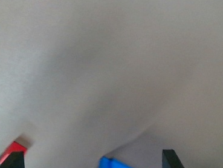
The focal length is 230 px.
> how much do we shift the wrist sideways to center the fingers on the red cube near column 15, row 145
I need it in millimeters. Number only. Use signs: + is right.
-182
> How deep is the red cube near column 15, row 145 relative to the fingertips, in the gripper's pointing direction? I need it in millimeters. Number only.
310
